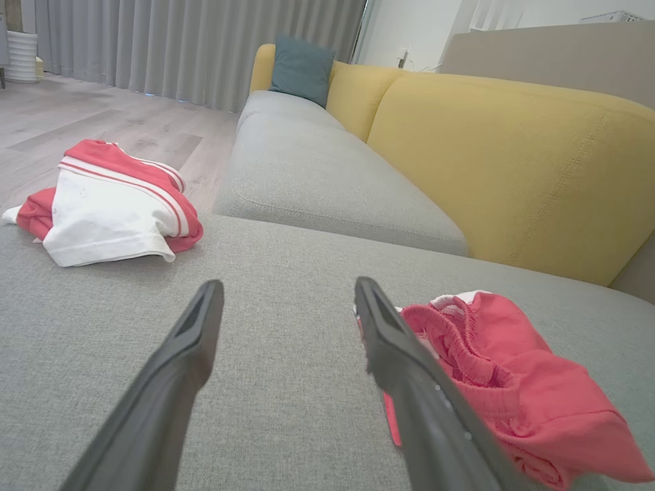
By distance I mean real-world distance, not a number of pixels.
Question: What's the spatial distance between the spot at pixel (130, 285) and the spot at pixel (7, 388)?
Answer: 118 mm.

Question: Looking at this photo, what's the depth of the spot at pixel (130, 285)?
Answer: 275 mm.

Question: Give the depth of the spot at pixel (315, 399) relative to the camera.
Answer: 230 mm.

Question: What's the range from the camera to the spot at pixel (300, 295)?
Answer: 326 mm.

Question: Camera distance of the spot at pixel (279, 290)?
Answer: 323 mm.

